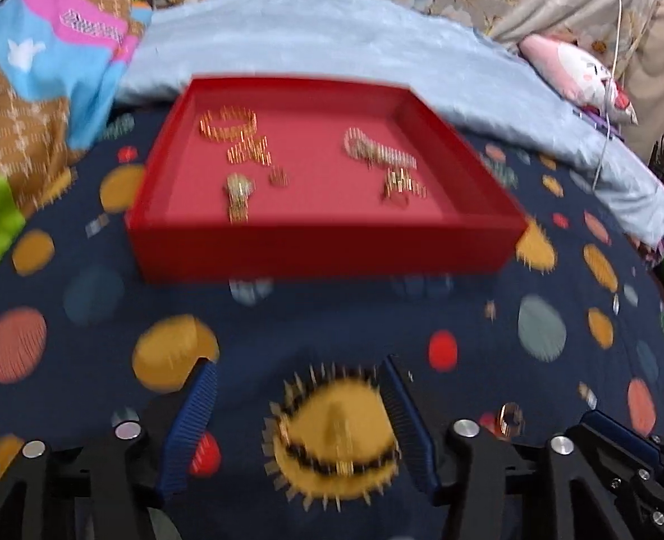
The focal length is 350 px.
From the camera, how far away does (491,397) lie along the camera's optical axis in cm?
17.4

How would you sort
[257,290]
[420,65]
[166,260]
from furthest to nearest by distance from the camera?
[420,65] > [257,290] > [166,260]

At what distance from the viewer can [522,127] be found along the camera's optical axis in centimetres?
40.7

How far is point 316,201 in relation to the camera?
0.257 meters

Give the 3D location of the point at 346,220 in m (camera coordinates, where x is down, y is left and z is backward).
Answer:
(-0.024, -0.007, -0.169)

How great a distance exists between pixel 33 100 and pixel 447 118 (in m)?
0.490

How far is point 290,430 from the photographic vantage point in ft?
0.479

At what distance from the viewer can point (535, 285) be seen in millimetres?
238

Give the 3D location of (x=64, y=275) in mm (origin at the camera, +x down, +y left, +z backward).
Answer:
(3, 171, -174)

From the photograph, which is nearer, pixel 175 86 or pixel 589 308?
pixel 589 308

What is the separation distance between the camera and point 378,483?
0.136 meters

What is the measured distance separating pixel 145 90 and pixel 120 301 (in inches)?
11.05

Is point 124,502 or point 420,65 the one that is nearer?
point 124,502

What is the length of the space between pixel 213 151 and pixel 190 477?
0.260 meters

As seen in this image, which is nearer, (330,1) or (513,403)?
(513,403)

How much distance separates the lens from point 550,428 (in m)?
0.163

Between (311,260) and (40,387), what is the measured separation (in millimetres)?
167

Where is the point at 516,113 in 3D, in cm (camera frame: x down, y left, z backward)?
(-24.6, -29.9, -45.2)

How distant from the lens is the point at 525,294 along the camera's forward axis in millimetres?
228

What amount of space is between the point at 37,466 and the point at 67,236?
20.7 centimetres

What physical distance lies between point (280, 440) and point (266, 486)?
0.023m

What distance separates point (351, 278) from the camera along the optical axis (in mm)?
208

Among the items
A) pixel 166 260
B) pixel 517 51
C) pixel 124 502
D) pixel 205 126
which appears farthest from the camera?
pixel 517 51
